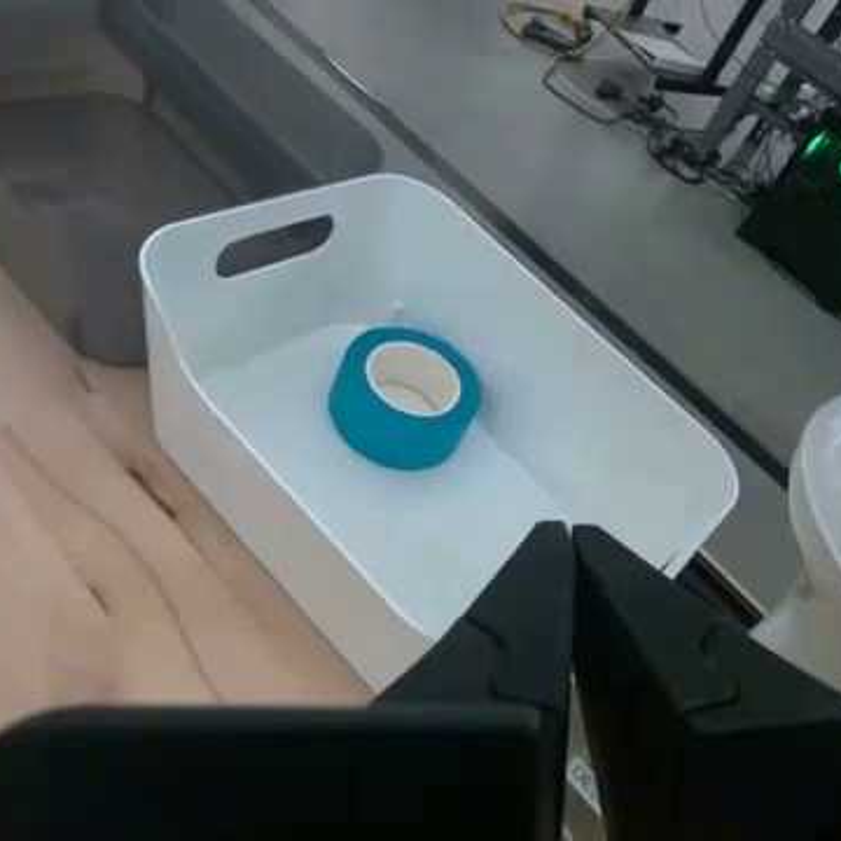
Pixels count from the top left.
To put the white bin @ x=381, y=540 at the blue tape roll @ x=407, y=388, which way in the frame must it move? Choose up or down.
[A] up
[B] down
A
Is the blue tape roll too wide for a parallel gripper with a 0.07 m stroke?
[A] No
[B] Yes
A
